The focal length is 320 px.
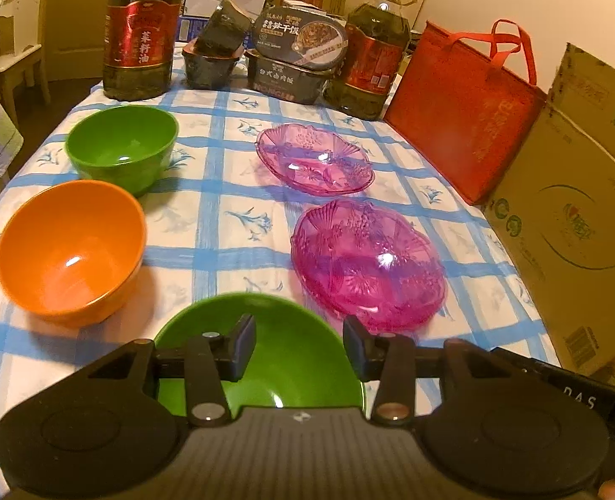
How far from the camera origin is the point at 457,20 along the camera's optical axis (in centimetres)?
126.9

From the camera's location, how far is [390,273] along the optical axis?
1.264 ft

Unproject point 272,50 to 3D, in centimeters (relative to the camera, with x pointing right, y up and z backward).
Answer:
(-7.5, 43.5, -59.1)

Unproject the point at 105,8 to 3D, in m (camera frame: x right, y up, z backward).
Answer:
(-1.203, 1.445, -1.162)

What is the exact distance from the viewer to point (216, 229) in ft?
1.188

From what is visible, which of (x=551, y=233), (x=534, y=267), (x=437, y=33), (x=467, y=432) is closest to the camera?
(x=467, y=432)

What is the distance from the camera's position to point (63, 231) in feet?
0.829

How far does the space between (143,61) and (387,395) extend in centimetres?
66.5

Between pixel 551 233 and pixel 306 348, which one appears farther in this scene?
pixel 551 233

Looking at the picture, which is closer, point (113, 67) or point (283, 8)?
point (113, 67)

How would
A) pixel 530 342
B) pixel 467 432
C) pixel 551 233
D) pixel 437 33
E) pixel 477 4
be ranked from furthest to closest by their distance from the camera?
pixel 477 4
pixel 437 33
pixel 551 233
pixel 530 342
pixel 467 432

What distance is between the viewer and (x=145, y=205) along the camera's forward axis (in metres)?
0.357

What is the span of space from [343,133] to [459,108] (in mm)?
255

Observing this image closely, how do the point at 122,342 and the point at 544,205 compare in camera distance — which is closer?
the point at 122,342

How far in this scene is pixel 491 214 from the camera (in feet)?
1.881

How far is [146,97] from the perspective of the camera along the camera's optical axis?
1.759 feet

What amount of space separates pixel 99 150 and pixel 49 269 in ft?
0.630

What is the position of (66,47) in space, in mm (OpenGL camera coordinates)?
(-1543, 1297, -1256)

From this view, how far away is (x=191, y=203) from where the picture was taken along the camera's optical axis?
0.379m

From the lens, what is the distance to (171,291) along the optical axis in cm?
29.7

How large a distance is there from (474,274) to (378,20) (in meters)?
0.560

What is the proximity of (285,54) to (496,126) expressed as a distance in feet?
1.511

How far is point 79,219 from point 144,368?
0.274 meters
